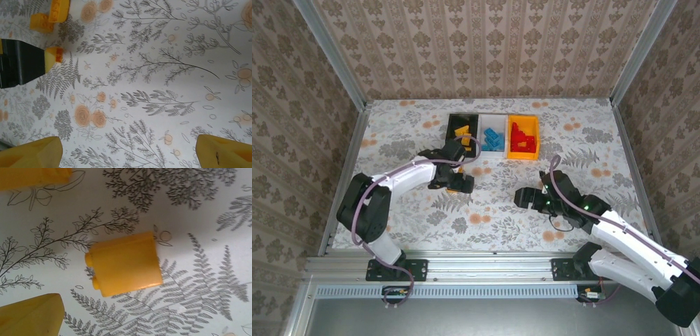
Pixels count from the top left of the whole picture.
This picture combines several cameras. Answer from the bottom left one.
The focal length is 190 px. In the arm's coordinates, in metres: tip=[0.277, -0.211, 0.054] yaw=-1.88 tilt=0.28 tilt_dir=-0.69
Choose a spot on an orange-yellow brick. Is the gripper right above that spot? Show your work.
Orange-yellow brick: at (125, 263)
Where the gripper would land: (154, 279)
Gap right in the image ~ -0.017 m
Gap up in the image ~ 0.011 m
Image right, in the arm's axes = (cos(yaw), sin(yaw)) = (cos(-1.88), sin(-1.88)) = (-0.304, -0.953)
Image up, in the arm's axes = (-sin(yaw), cos(yaw)) = (0.953, -0.304)
Move = gap right * image right + gap up * image up = -0.017 * (-0.304, -0.953) + 0.011 * (0.953, -0.304) = (0.016, 0.013) m
Goal = tip + move = (0.277, -0.211) + (0.016, 0.013) = (0.293, -0.198) m
Length of the move = sqrt(0.016**2 + 0.013**2) = 0.021 m
Lined up (within 0.02 m)? 0.021 >= 0.02, so no
